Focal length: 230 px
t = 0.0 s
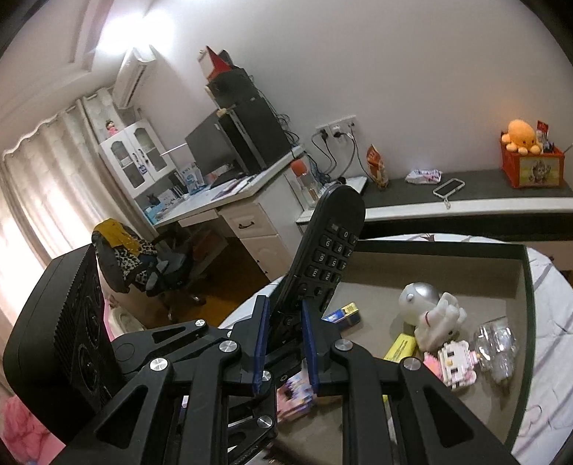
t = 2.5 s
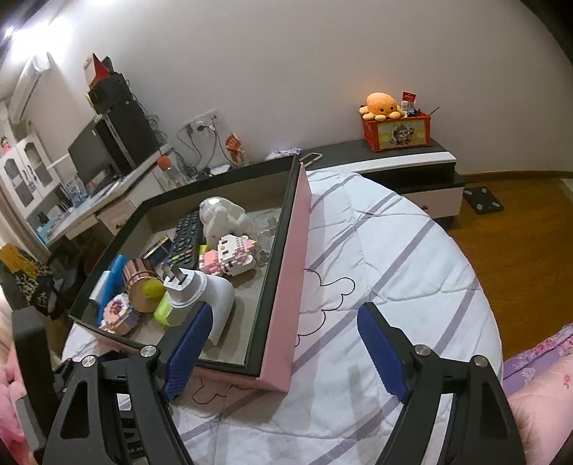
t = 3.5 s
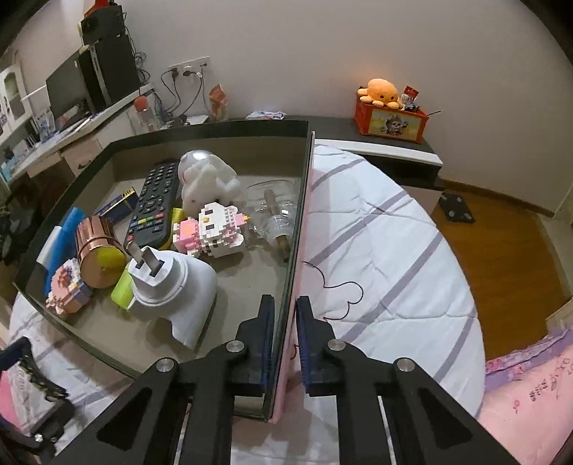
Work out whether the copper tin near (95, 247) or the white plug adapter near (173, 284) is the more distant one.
The copper tin
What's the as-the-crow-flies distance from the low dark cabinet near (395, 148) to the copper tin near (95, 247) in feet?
About 3.4 feet
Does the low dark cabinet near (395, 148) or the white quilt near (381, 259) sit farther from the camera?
The low dark cabinet
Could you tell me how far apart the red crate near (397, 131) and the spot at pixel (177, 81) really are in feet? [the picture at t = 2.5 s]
About 3.8 feet
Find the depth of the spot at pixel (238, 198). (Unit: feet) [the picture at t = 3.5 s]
About 0.6 feet
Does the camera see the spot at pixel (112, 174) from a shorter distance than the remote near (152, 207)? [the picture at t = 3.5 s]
Nope
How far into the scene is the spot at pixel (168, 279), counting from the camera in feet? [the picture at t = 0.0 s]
About 5.3 feet
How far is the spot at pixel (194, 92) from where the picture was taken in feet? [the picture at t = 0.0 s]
About 4.6 feet
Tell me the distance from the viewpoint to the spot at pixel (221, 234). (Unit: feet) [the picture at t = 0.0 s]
About 8.2 feet
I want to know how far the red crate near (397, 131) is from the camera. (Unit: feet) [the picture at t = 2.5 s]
About 2.9 feet
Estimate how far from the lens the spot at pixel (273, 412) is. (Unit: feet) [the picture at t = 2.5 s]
About 0.4 feet
